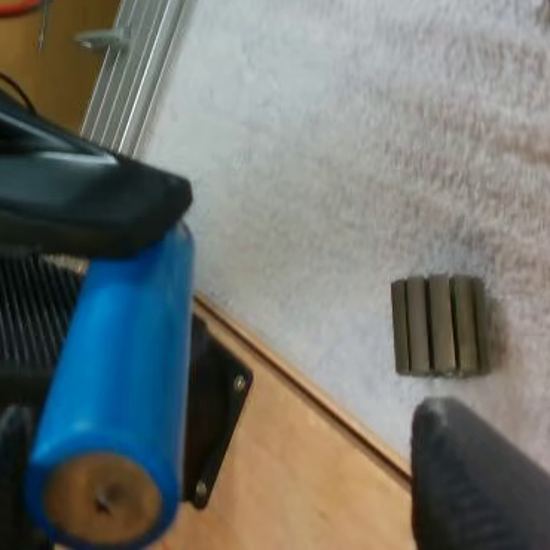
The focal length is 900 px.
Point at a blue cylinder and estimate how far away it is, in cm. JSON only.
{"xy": [104, 474], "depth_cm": 10.4}
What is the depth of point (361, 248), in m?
0.478
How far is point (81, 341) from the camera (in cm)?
12.4
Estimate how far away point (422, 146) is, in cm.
45.6
